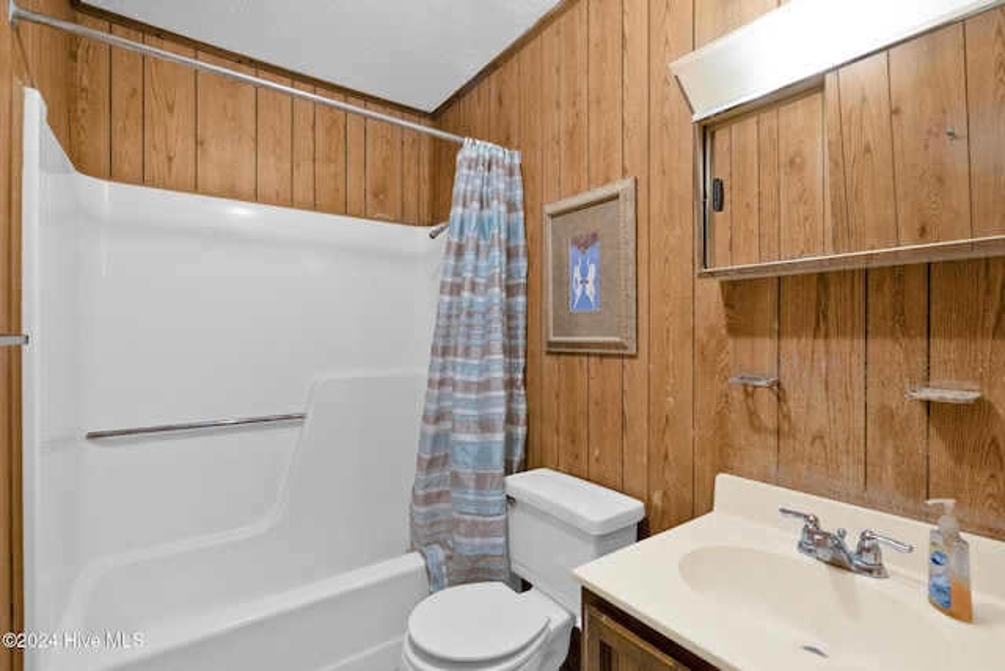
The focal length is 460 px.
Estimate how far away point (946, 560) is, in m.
0.772
